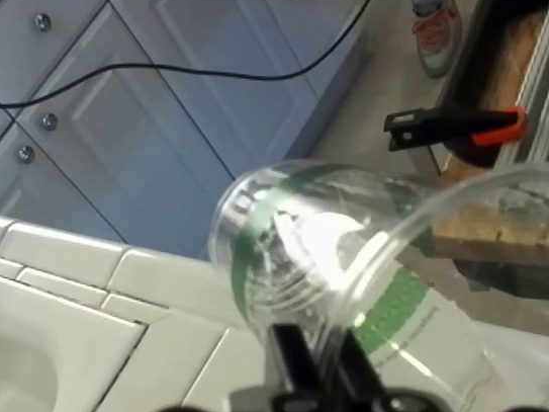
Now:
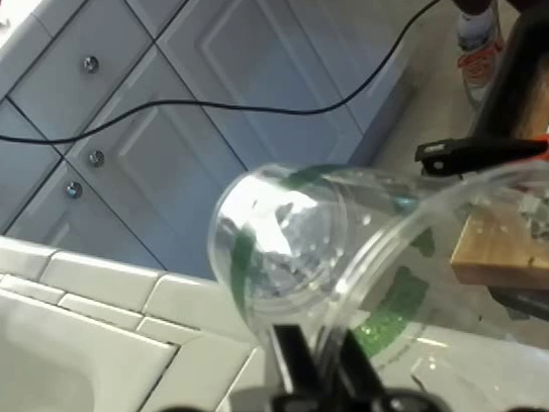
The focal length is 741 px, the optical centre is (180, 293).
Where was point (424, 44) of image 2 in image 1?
[378, 9]
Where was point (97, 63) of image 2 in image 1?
[49, 21]
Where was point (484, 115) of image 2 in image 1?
[452, 85]
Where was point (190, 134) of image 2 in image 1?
[146, 97]
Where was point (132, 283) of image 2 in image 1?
[96, 258]
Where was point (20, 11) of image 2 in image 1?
out of view
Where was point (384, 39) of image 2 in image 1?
[341, 3]
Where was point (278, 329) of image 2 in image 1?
moved
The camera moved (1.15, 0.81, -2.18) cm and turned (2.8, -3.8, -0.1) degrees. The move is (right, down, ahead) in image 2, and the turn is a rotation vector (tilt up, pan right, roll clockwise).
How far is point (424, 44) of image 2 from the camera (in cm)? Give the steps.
In image 1: (378, 9)
Lens distortion: small
Without the rotation = (378, 9) rotated by (-2.8, 3.8, 0.1) degrees = (428, 45)
Parallax in x = 428 − 424 = 4 px, too small to triangulate
Depth ≈ 225.6 cm
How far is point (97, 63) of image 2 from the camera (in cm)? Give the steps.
In image 1: (49, 21)
Lens distortion: small
Without the rotation = (49, 21) rotated by (-2.8, 3.8, 0.1) degrees = (101, 64)
Parallax in x = 101 − 97 = 4 px, too small to triangulate
Depth ≈ 133.5 cm
